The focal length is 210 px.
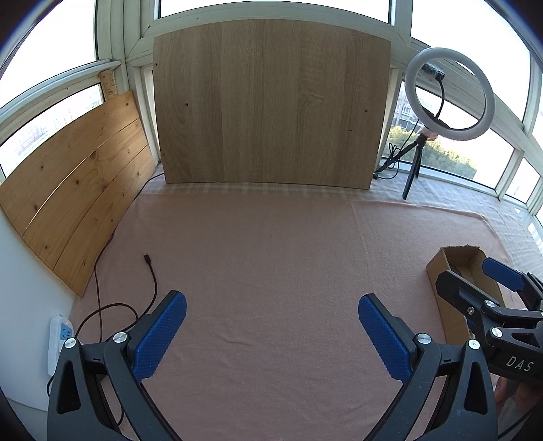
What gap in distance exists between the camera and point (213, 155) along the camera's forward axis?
47.0cm

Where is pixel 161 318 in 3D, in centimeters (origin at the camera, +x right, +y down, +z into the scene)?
(-4.7, 3.7, 7.3)

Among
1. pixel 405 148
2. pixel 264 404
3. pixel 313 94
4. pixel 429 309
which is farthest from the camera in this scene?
pixel 405 148

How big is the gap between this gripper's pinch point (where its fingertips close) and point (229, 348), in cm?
19.2

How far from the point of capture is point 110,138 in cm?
34.6

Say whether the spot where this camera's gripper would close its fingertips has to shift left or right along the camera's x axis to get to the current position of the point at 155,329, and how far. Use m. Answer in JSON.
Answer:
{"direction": "left", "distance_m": 0.046}

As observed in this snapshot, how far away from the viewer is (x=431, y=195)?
530 millimetres

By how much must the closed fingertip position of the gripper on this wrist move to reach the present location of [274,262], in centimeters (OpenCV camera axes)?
(0.4, 2.0, 22.7)

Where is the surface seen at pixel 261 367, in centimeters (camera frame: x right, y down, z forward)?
(-1.5, 18.6, 24.1)

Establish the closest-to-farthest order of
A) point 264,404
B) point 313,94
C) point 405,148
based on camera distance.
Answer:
point 264,404 → point 313,94 → point 405,148

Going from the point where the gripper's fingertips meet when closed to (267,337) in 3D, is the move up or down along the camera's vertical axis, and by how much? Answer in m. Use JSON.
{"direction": "down", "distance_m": 0.117}

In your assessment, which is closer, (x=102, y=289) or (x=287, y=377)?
(x=287, y=377)

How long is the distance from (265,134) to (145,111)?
1.227 feet

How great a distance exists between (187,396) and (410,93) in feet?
2.458

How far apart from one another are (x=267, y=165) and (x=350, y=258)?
28.8 cm

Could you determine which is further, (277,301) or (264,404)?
(277,301)

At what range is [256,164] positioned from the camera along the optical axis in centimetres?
48.7

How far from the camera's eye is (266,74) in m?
0.354

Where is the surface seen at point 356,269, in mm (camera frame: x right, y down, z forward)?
(151, 69, 350)

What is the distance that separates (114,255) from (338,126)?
0.572 m

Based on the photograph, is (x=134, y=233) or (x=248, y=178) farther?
(x=248, y=178)

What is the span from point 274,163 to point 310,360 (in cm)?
41.9

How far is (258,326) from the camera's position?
0.282 m

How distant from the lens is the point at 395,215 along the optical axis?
451 millimetres

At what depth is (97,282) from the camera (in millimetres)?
301

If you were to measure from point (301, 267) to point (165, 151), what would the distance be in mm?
435

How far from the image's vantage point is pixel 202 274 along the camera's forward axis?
33.7cm
